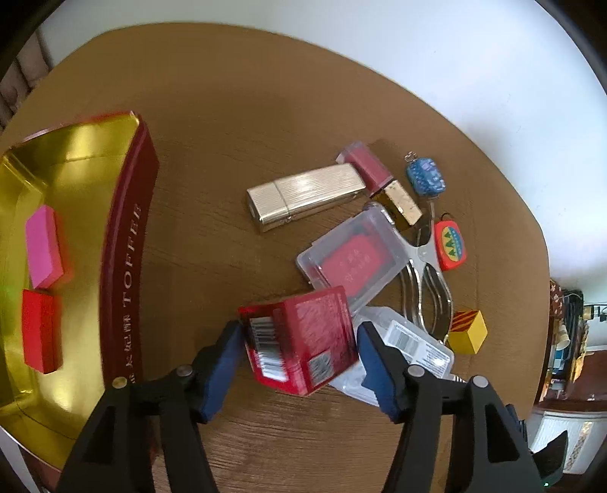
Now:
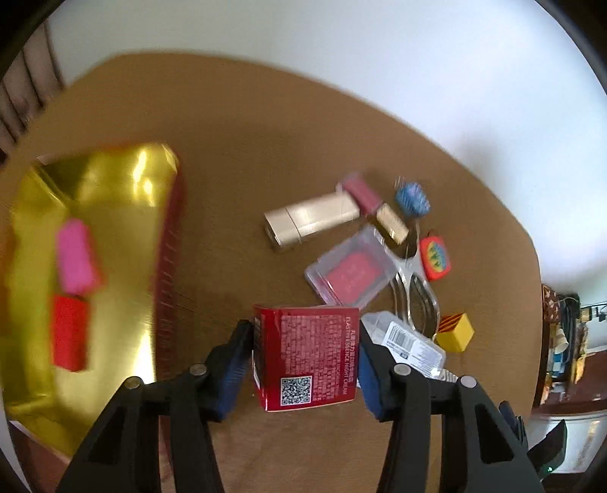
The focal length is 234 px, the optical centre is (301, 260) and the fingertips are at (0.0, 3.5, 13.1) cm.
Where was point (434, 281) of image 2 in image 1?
[448, 271]
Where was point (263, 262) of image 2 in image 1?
[245, 246]
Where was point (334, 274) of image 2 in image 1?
[332, 261]
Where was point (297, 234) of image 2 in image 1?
[286, 211]
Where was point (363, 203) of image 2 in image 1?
[369, 177]
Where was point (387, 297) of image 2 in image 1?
[395, 289]
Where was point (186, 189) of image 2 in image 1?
[158, 163]
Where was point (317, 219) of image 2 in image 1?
[312, 194]
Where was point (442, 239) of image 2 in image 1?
[457, 224]
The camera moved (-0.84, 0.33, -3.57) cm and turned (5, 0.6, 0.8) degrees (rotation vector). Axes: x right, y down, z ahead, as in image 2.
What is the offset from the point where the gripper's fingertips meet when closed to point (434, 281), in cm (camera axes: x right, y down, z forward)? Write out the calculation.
In image 1: (448, 271)
Lens distortion: too large to triangulate
Depth ≈ 22.8 cm
Right of the camera ≈ 14.7 cm
Down from the camera ≈ 2.3 cm
From the fingertips = (right, down, depth) − fingertips = (14.7, 2.3, 22.8) − (0.0, 3.5, 13.1) = (14.7, -1.2, 9.7) cm
Between the fingers? no
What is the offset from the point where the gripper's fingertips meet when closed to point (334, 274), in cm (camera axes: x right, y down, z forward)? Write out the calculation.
In image 1: (332, 261)
Lens distortion: small
Corrected for the turn = (332, 261) rotated by (-5, -0.6, -0.8) degrees = (330, 281)
Parallax in y = 281 − 274 = 7 px, too small to triangulate
Depth ≈ 19.4 cm
Right of the camera = (x − centre x) × depth / focal length = (334 − 301) × 19.4 / 234 = 2.7 cm
Down from the camera = (y − centre y) × depth / focal length = (274 − 260) × 19.4 / 234 = 1.2 cm
From the fingertips = (right, down, depth) − fingertips = (2.7, 1.2, 19.4) − (0.0, 3.5, 13.1) = (2.7, -2.3, 6.3) cm
Between the fingers? no
